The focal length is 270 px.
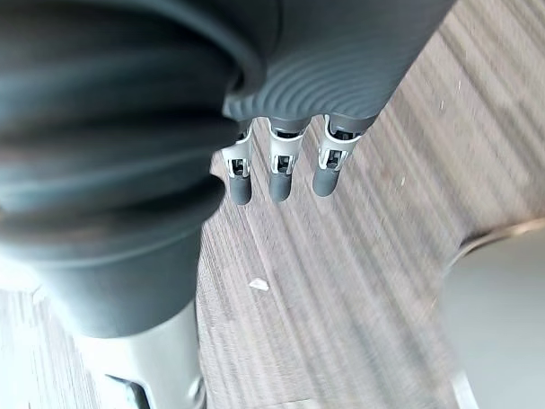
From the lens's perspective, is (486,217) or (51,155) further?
(486,217)

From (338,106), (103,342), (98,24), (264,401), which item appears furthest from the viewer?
(264,401)

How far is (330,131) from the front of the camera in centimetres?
14.1

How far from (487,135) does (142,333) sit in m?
0.639

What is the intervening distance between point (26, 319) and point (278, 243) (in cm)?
142.0

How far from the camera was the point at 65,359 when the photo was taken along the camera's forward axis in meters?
1.052

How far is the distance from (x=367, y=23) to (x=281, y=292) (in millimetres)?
672

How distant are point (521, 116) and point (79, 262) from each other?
0.672m

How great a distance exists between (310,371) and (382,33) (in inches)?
28.30

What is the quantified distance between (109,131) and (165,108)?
1.1cm

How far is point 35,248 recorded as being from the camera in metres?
0.046

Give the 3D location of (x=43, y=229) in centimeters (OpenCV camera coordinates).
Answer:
(-4.1, 0.5, 4.6)

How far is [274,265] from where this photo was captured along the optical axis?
696 mm

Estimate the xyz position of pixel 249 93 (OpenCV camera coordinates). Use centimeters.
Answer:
(-0.6, -2.8, 7.0)

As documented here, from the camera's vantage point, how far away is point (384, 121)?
59.6 centimetres

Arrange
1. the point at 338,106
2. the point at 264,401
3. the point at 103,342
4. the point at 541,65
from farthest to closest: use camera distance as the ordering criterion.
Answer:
the point at 264,401 → the point at 541,65 → the point at 338,106 → the point at 103,342

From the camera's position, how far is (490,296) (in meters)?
0.484

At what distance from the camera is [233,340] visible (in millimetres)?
733

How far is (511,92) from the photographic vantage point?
1.662ft

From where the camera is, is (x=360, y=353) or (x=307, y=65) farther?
(x=360, y=353)

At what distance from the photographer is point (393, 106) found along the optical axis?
59.3 centimetres

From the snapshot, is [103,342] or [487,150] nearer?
[103,342]

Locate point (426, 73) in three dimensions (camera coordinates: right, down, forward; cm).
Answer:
(30.8, -26.1, 57.0)
